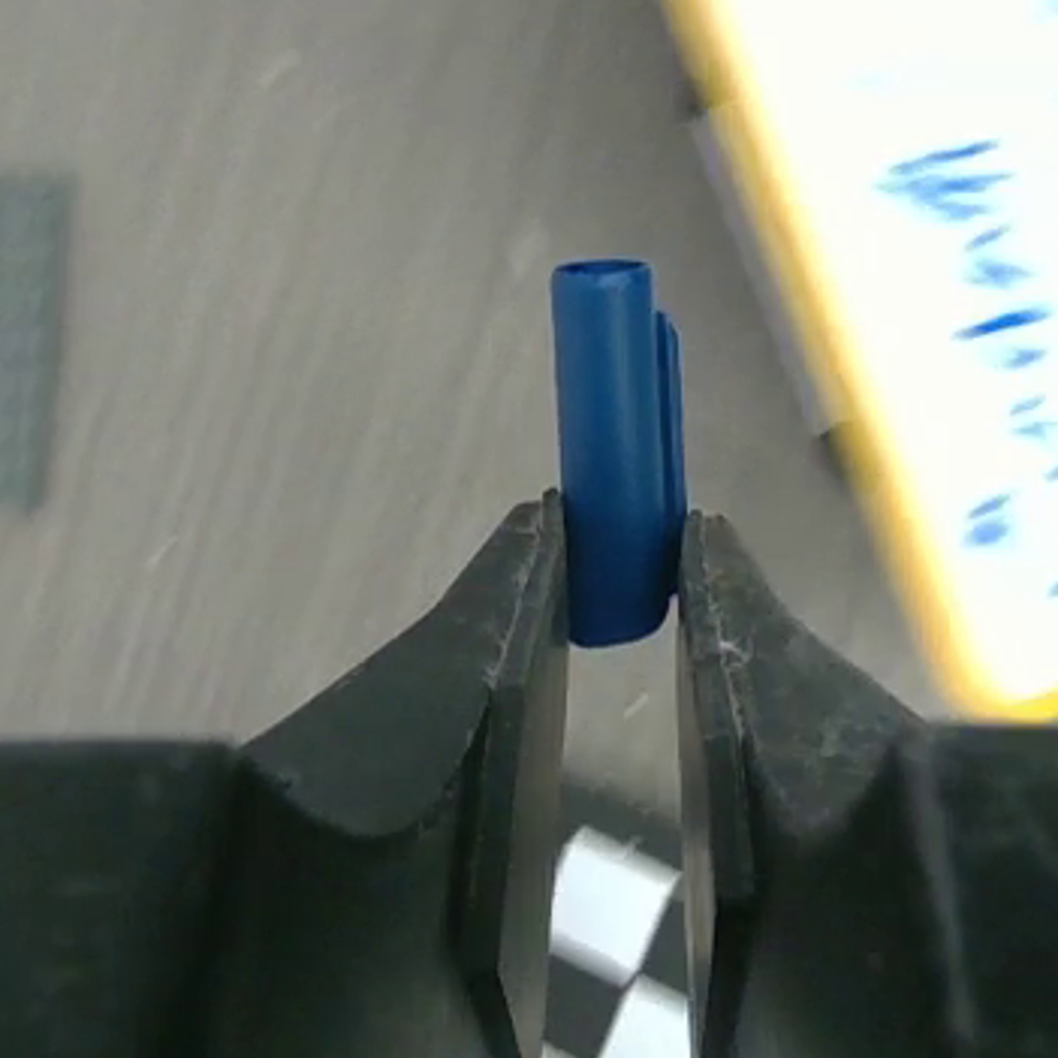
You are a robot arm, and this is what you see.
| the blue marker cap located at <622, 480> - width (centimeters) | 1.3 |
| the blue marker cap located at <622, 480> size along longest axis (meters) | 0.042 |
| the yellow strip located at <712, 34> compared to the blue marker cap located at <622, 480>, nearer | blue marker cap |
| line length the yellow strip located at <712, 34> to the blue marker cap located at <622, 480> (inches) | 6.1 |
